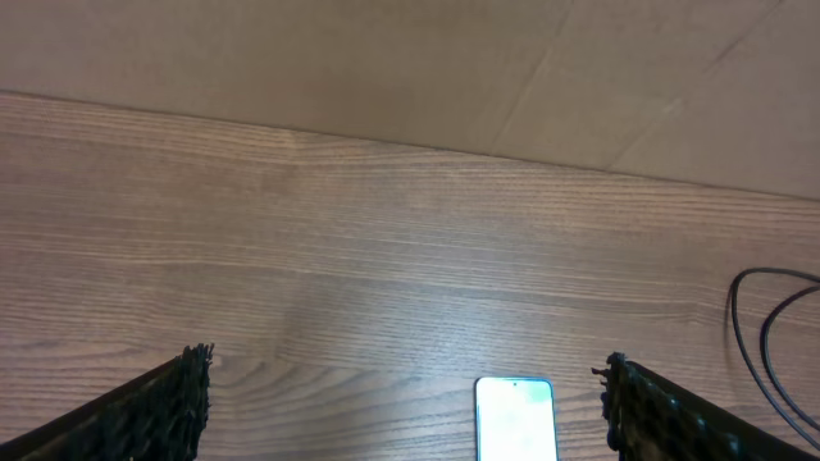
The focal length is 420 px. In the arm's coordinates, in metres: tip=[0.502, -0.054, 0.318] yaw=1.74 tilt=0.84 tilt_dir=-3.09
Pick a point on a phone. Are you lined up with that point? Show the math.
Phone: pixel (516, 437)
Where the gripper would land, going straight down: (362, 391)
Offset right in the image ≈ 0.144 m
Offset up in the image ≈ -0.038 m
Image right, in the arm's axes = (cos(yaw), sin(yaw)) = (cos(1.74), sin(1.74)) = (-0.168, 0.986)
Image up, in the arm's axes = (-sin(yaw), cos(yaw)) = (-0.986, -0.168)
Move = offset right · image right + offset up · image up = 0.144 · (-0.168, 0.986) + (-0.038) · (-0.986, -0.168) = (0.013, 0.148) m
New position = tip + move = (0.502, -0.054) + (0.013, 0.148) = (0.515, 0.094) m
Distance to move = √(0.013² + 0.148²) = 0.149 m
Lined up (within 0.02 m)? 0.149 ≥ 0.02, so no
